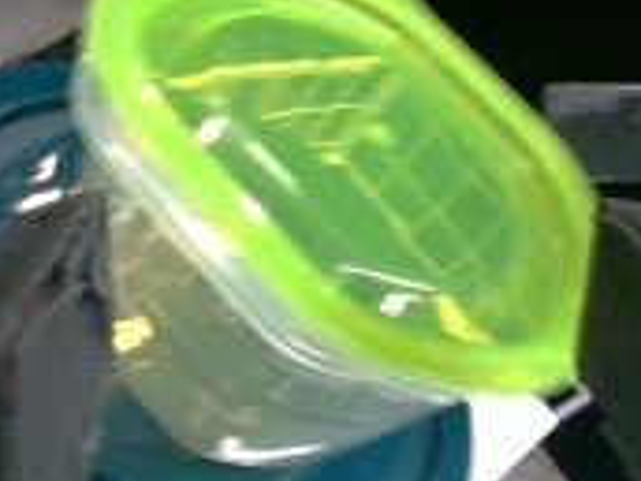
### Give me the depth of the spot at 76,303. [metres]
about 0.087 metres

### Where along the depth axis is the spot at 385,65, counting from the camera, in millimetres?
about 191 millimetres

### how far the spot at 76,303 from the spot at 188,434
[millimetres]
about 80 millimetres

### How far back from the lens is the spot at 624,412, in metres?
about 0.094 metres

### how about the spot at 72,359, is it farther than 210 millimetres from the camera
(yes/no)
no

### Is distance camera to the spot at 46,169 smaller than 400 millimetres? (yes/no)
yes

